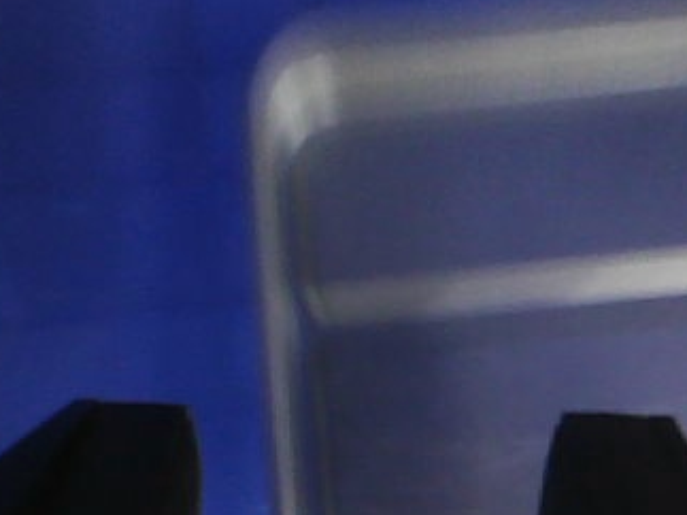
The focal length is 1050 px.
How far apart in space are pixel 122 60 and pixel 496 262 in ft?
0.35

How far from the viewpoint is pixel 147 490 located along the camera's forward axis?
0.303ft

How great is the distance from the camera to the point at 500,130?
0.769 ft

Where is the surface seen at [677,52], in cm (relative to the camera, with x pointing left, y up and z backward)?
(-7.6, 4.7, -24.1)

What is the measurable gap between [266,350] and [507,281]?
0.05 meters

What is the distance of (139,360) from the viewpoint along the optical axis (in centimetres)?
24.8

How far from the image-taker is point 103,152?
0.848ft

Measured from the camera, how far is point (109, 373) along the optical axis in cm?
25.0

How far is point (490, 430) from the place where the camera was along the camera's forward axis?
0.21 m

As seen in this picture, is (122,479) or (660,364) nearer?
(122,479)

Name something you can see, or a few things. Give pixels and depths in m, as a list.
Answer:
- tray (673, 345): 0.218 m

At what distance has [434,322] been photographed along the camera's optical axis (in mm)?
218

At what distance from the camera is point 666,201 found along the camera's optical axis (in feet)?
0.74

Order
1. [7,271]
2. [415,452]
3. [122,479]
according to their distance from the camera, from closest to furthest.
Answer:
[122,479] < [415,452] < [7,271]

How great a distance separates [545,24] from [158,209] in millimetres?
101

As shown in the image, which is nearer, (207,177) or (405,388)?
(405,388)

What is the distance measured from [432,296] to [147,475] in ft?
0.43

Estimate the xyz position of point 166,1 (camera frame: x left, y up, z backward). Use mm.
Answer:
(44, 64, -262)
